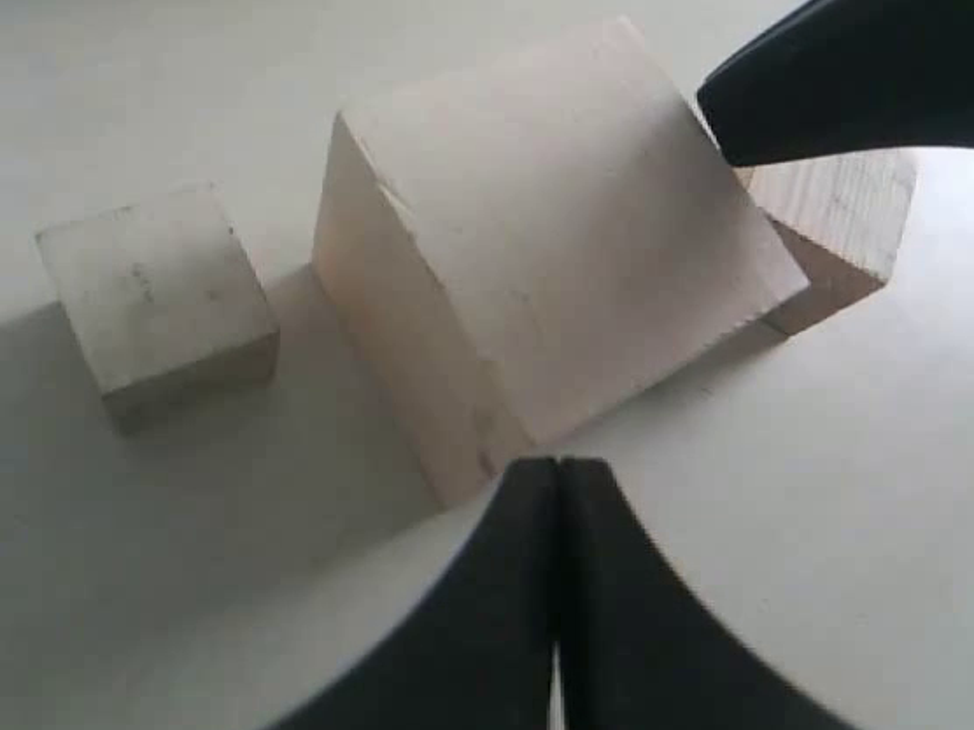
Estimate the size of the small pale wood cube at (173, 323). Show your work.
Physical span ≈ 4.4 cm
Edges: (124, 207), (202, 389)
Apparent span = √((202 - 124)² + (389 - 207)²) = 198 px
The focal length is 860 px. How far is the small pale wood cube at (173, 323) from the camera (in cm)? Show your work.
Depth = focal length · physical span / apparent span = 860 · 4.4 / 198 = 19.1 cm
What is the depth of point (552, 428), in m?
0.163
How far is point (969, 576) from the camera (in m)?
0.277
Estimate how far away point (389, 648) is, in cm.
7.2
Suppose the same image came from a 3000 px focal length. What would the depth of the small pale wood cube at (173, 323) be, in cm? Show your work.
Depth = focal length · physical span / apparent span = 3000 · 4.4 / 198 = 66.7 cm
